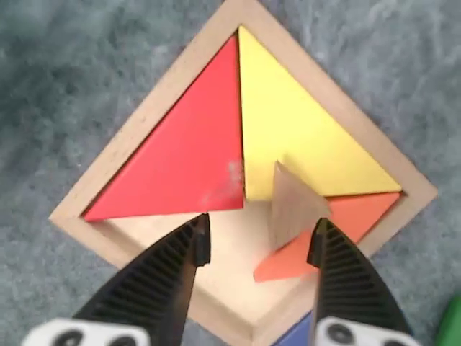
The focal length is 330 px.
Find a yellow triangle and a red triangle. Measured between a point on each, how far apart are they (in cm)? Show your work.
Yellow triangle: at (289, 129), depth: about 13.4 cm
Red triangle: at (184, 169), depth: about 13.7 cm
Gap in the image plane: about 4.6 cm
Depth gap = 13.7 - 13.4 = 0.3 cm
Straight-line distance = sqrt(gap in the image plane^2 + depth gap^2) = sqrt(4.6^2 + 0.3^2) = 4.6 cm
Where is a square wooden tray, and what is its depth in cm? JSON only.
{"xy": [245, 311], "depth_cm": 16.6}
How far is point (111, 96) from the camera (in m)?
0.137
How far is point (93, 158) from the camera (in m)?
0.144
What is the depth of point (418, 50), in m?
0.135
